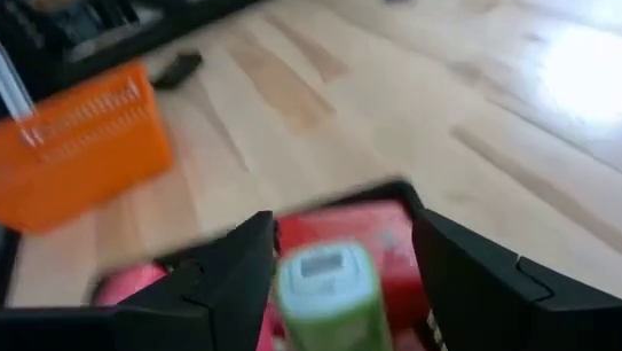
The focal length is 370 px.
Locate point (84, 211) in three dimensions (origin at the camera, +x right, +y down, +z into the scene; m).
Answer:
(-0.188, 0.030, 0.312)

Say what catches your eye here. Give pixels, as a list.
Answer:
- green-and-white cylinder (327, 296)

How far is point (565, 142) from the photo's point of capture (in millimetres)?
226

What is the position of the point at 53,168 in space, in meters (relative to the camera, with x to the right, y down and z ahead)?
(-0.186, -0.005, 0.271)

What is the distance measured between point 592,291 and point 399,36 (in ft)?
1.15

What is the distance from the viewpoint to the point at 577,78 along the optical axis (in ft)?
0.85

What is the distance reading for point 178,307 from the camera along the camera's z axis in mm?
59

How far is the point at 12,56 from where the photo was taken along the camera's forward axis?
0.46 metres

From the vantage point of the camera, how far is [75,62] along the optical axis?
54.2cm

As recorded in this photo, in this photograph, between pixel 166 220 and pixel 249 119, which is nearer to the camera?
pixel 166 220

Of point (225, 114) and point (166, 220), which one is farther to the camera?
point (225, 114)

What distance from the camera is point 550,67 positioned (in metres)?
0.28

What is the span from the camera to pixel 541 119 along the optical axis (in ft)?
0.80

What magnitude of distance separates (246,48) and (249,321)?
0.42 m

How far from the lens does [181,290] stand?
2.53 inches

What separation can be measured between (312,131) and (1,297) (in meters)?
0.25

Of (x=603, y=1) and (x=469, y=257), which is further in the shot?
(x=603, y=1)

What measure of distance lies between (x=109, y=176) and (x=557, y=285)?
310mm
